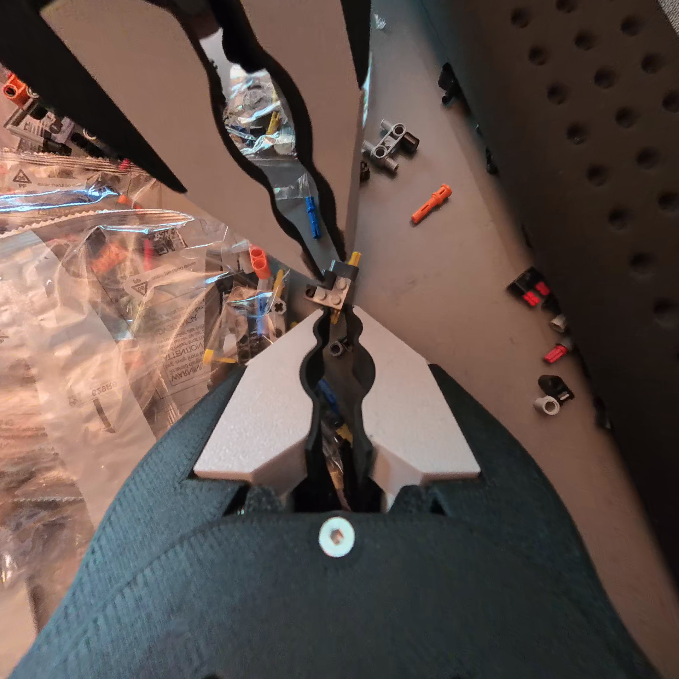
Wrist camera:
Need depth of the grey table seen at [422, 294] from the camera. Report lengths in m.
about 0.157m
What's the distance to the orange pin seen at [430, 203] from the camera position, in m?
about 0.154m
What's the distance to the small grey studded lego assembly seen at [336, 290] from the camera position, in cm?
about 15.0cm
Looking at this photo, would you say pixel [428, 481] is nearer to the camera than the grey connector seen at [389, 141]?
yes
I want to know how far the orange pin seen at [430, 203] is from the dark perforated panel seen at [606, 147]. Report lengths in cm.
about 7.7cm
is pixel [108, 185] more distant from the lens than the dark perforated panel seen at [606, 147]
yes
